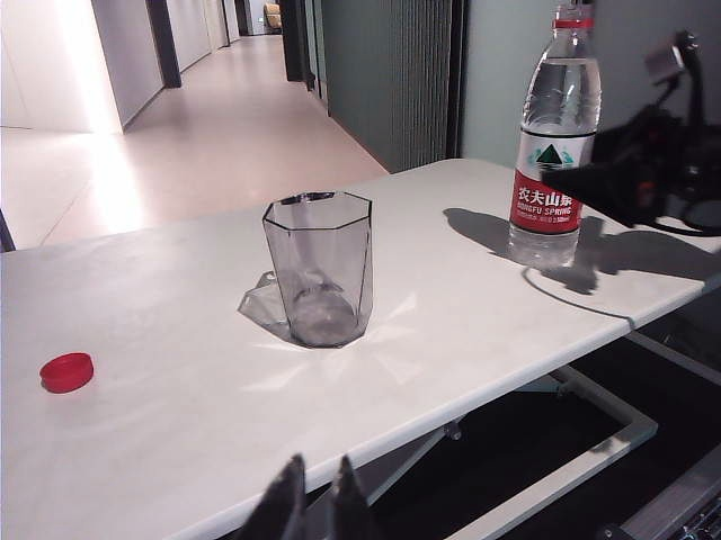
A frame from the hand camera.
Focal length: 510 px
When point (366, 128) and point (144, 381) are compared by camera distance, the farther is point (366, 128).
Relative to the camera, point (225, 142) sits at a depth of 452.4 centimetres.
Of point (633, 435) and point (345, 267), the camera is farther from point (633, 435).
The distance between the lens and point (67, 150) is 443.4 centimetres.
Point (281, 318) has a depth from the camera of 43.6 centimetres.
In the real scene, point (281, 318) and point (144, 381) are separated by 11.6 centimetres, point to point.
